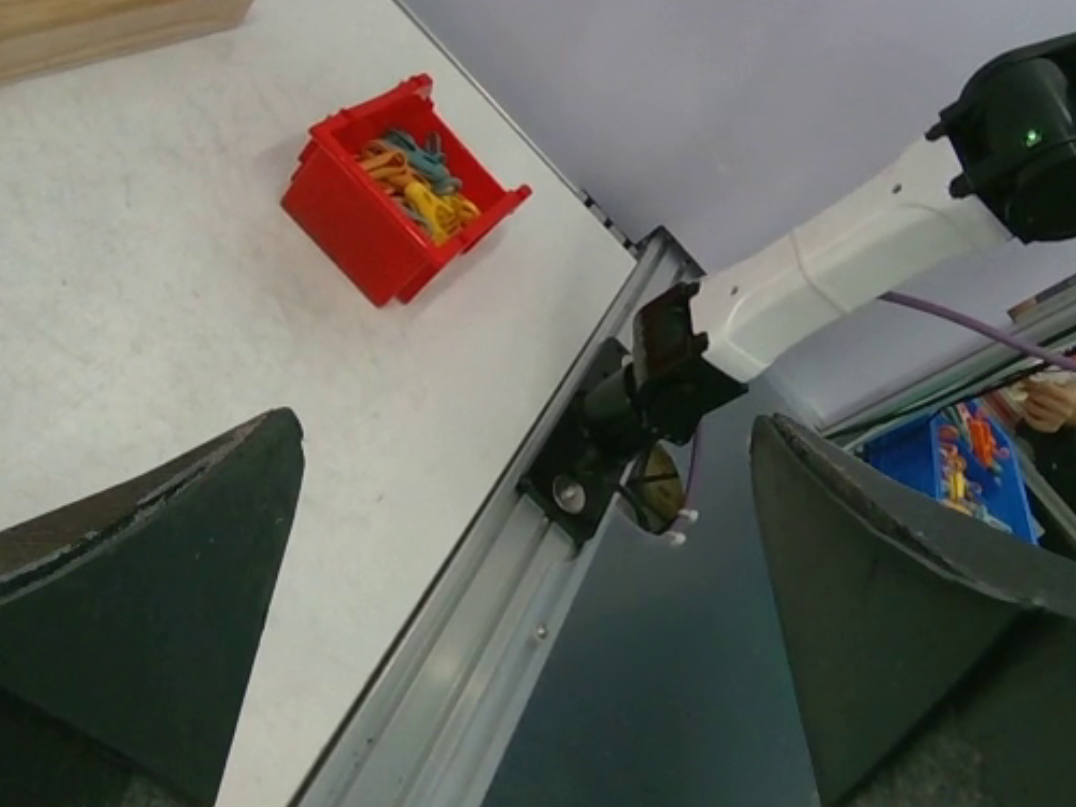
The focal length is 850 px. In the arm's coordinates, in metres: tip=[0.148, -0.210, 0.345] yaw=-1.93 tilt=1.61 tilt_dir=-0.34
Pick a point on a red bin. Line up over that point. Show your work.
Red bin: pixel (358, 224)
Where the gripper would land: (39, 783)
Offset right in the picture ≈ 0.054 m
Offset up in the picture ≈ 0.333 m
Picture right, in the arm's axes = (cos(yaw), sin(yaw)) = (cos(-1.93), sin(-1.93)) = (-0.352, -0.936)
Picture up, in the arm's axes = (-sin(yaw), cos(yaw)) = (0.936, -0.352)
Move = offset right · picture right + offset up · picture up = 0.054 · (-0.352, -0.936) + 0.333 · (0.936, -0.352) = (0.293, -0.168) m
Goal = tip + move = (0.148, -0.210) + (0.293, -0.168) = (0.441, -0.378) m
Distance to move = √(0.293² + (-0.168)²) = 0.338 m
Lined up to begin with (within 0.02 m)? 0.338 ≥ 0.02, so no
